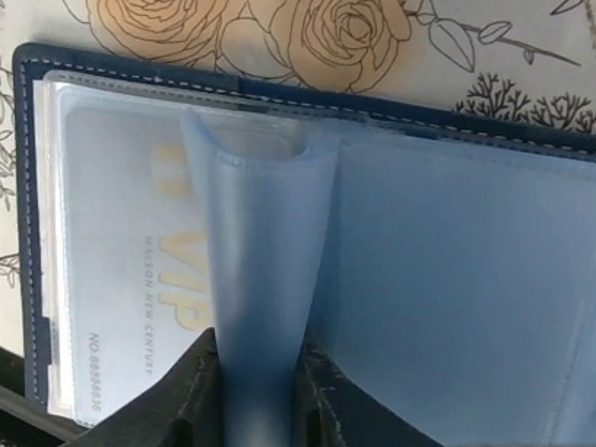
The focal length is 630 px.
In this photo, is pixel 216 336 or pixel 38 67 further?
pixel 38 67

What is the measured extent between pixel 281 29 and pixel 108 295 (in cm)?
7.6

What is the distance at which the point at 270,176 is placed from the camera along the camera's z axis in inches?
4.82

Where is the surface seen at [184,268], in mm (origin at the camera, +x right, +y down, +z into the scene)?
(-27, 11, 147)

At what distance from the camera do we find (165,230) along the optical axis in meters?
0.146

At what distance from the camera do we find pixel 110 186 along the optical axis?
14.6 centimetres

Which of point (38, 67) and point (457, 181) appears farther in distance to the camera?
point (38, 67)

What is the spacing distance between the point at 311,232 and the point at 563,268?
0.156 ft

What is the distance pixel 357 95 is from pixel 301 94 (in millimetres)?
12

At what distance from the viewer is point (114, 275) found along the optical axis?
15.3cm

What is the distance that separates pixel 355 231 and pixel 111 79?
0.216ft

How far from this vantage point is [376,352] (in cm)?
13.6

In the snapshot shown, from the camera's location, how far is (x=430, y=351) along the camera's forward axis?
132 mm

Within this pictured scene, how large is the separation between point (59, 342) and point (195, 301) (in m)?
0.045

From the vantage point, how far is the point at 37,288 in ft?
0.547

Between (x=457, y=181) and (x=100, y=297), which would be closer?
(x=457, y=181)

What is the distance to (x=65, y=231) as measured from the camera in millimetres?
153

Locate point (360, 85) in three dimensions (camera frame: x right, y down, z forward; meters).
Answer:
(0.012, -0.028, 0.134)

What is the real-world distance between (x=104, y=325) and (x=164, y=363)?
1.8cm

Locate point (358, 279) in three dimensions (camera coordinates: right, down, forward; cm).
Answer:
(1.2, 1.2, 13.2)

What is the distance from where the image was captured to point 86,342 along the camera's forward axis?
16.2cm
